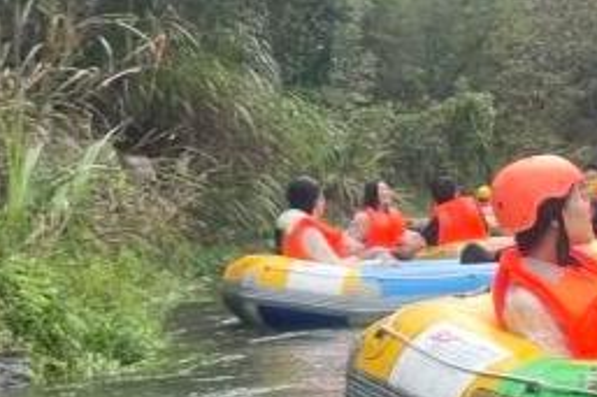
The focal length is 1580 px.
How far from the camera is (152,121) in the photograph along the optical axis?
14149mm

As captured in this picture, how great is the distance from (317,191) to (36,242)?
8.36ft

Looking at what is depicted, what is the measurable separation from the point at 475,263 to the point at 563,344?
516cm

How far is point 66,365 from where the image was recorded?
27.7ft

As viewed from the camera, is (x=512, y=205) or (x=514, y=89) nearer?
(x=512, y=205)

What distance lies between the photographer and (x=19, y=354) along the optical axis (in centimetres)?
824

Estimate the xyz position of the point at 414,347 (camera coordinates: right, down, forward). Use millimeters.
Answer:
(442, 564, 6012)

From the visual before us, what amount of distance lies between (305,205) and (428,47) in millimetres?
22889

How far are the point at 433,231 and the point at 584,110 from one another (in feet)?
68.6

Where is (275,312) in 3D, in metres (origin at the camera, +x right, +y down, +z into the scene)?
(-0.15, 0.75, 10.49)

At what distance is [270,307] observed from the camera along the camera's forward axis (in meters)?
10.5

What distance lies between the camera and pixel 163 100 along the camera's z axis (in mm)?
14087

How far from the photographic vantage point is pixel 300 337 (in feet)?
33.6

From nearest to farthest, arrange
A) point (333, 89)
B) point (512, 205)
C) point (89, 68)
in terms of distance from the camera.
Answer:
point (512, 205) < point (89, 68) < point (333, 89)

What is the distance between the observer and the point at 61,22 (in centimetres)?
1161

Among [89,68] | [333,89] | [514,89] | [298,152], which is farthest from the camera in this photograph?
[514,89]

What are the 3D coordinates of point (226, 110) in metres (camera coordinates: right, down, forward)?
(-0.65, -0.80, 14.38)

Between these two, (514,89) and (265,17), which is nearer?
(265,17)

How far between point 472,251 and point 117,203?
97.3 inches

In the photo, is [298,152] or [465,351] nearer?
[465,351]

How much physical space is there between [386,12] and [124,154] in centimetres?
1978

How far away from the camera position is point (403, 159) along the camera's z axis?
85.6ft

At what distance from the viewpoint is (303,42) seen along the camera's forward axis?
19.3m
